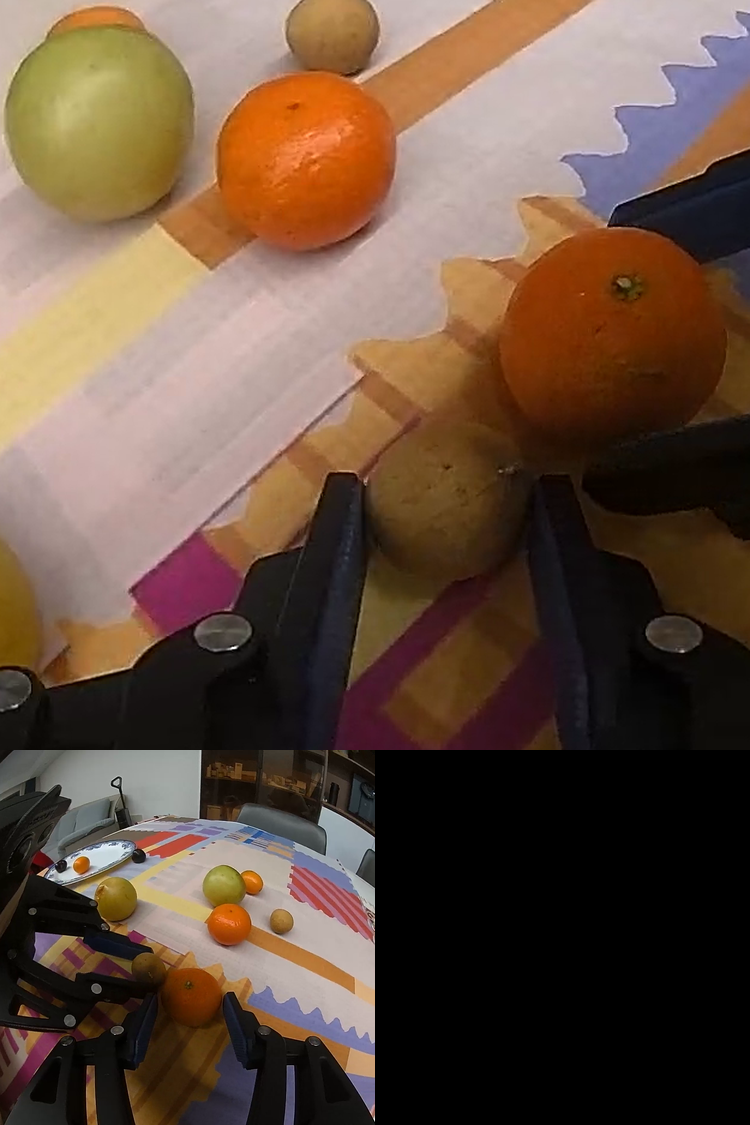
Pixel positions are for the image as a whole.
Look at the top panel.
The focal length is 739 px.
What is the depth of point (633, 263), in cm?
12.0
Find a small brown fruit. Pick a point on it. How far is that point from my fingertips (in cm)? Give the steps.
Where the fingertips would meet: pixel (446, 502), depth ≈ 13.1 cm
Small brown fruit: pixel (448, 515), depth ≈ 10.6 cm
Forward = object depth − fingertip depth = 10.6 − 13.1 = -2.5 cm
Right of the fingertips ≈ 0.1 cm
Down from the fingertips ≈ -0.5 cm
Distance = √(forward² + right² + down²) = √((-2.5)² + 0.1² + (-0.5)²) = 2.6 cm
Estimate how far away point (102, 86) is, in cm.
14.6
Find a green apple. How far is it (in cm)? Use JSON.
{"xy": [97, 125], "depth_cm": 14.7}
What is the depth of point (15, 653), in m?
0.092
